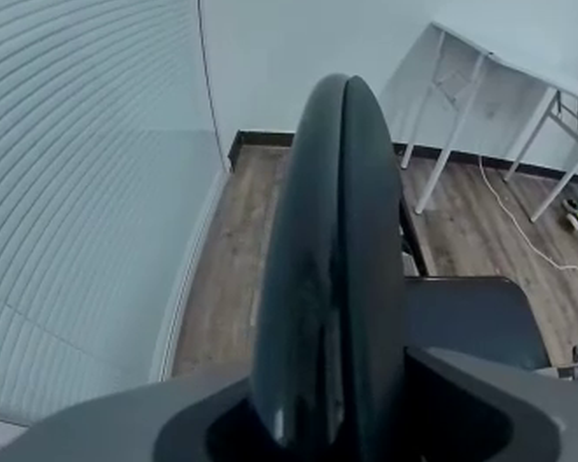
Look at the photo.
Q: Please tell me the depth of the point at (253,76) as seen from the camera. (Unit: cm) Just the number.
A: 113.4
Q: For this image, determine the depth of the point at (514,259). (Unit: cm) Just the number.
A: 90.8
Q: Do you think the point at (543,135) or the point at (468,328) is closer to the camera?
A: point at (468,328)
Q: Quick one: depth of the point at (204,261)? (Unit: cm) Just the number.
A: 97.9
